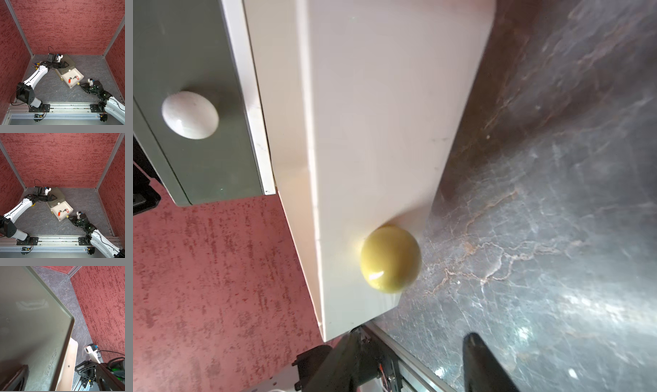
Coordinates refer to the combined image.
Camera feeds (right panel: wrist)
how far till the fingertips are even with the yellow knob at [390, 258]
0.8 in
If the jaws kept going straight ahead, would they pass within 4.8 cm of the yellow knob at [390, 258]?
Yep
